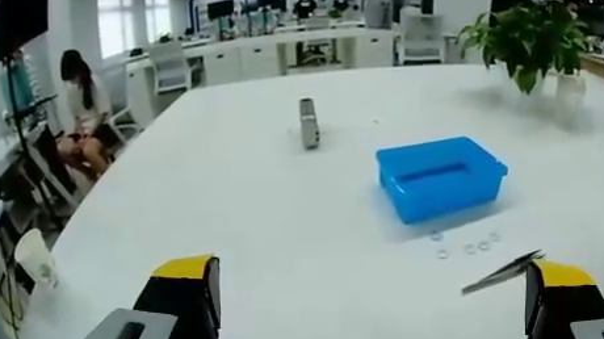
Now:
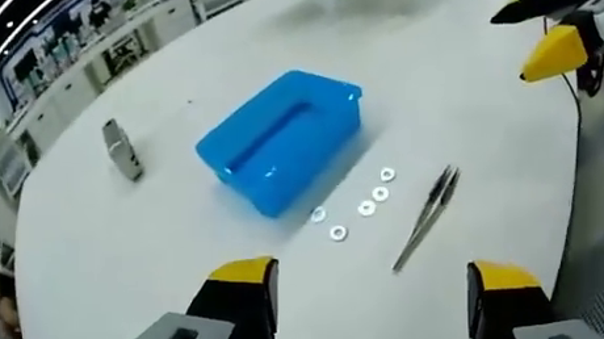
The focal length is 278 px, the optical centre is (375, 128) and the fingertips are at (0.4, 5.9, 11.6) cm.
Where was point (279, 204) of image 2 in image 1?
[414, 217]
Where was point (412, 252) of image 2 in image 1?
[482, 288]
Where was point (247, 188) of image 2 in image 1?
[397, 197]
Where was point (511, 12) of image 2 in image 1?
out of view
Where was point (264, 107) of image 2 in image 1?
[433, 153]
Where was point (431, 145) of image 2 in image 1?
[536, 231]
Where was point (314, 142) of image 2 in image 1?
[460, 188]
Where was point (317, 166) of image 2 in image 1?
[452, 207]
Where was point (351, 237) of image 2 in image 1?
[449, 260]
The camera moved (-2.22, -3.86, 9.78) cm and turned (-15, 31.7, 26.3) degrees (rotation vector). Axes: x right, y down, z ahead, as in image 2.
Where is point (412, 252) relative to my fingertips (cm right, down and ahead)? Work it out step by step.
Same point in image 1: (482, 288)
Lens distortion: too large to triangulate
Depth by eye ≈ 21.4 cm
Right of the camera ≈ 3.1 cm
Down from the camera ≈ 10.3 cm
From the fingertips = (right, down, depth) − fingertips = (3.1, 10.3, 21.4) − (0.4, 5.9, 11.6) = (2.7, 4.4, 9.8) cm
If I closed now, would that point be between the fingertips? no
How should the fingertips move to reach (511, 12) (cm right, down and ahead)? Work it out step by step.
Same point in image 1: out of view, so can't triangulate
Depth by eye ≈ 23.4 cm
Right of the camera ≈ 13.4 cm
Down from the camera ≈ -11.4 cm
From the fingertips = (right, down, depth) − fingertips = (13.4, -11.4, 23.4) − (0.4, 5.9, 11.6) = (13.0, -17.3, 11.8) cm
If I closed now, would that point be between the fingertips? no
